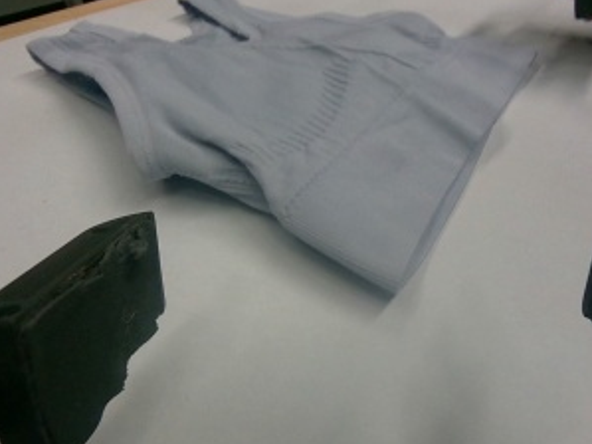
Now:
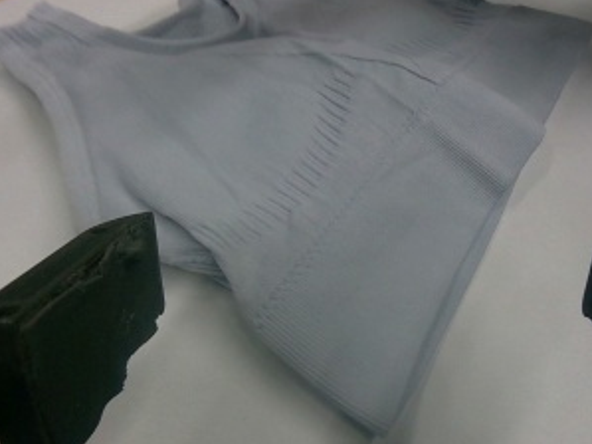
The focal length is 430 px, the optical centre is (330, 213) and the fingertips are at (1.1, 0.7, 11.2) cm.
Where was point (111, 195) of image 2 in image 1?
[160, 127]
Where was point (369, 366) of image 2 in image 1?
[378, 244]
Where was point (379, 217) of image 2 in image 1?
[377, 154]
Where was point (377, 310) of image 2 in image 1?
[381, 211]
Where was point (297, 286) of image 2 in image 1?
[317, 189]
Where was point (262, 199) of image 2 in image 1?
[283, 136]
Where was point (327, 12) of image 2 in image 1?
[323, 33]
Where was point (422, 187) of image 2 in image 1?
[410, 138]
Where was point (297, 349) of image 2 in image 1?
[320, 230]
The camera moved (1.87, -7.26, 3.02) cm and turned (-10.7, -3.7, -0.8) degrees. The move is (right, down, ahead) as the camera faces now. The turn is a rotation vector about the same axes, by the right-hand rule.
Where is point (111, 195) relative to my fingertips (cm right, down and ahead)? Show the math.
In image 1: (160, 127)
Lens distortion: small
Without the rotation = (160, 127) rotated by (10.7, 3.7, 0.8) degrees = (185, 40)
Disparity in y = 40 - 195 = -155 px
Pixels from centre = 40 - 213 = -173 px
Depth = (focal length × move down - pixels from centre × move ahead) / disparity = (430 × (-7.26) - (-173) × 3.02) / (-155) = (-3121.8 - (-522.46)) / (-155) = -2599.34 / (-155) = 16.8 cm
Right of the camera = (x - centre x) × depth / focal length = (111 - 330) × 16.8 / 430 = -8.6 cm
Down from the camera = (y - centre y) × depth / focal length = (195 - 213) × 16.8 / 430 = -0.7 cm
From the fingertips = (right, down, depth) - fingertips = (-8.6, -0.7, 16.8) - (1.1, 0.7, 11.2) = (-9.7, -1.4, 5.6) cm
Between the fingers? no
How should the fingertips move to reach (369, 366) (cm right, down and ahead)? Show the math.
In image 1: (378, 244)
Lens distortion: small
Without the rotation = (378, 244) rotated by (10.7, 3.7, 0.8) degrees = (407, 164)
Disparity in y = 164 - 366 = -202 px
Pixels from centre = 164 - 213 = -49 px
Depth = (focal length × move down - pixels from centre × move ahead) / disparity = (430 × (-7.26) - (-49) × 3.02) / (-202) = (-3121.8 - (-147.98)) / (-202) = -2973.82 / (-202) = 14.7 cm
Right of the camera = (x - centre x) × depth / focal length = (369 - 330) × 14.7 / 430 = 1.3 cm
Down from the camera = (y - centre y) × depth / focal length = (366 - 213) × 14.7 / 430 = 5.2 cm
From the fingertips = (right, down, depth) - fingertips = (1.3, 5.2, 14.7) - (1.1, 0.7, 11.2) = (0.2, 4.5, 3.5) cm
Between the fingers? no
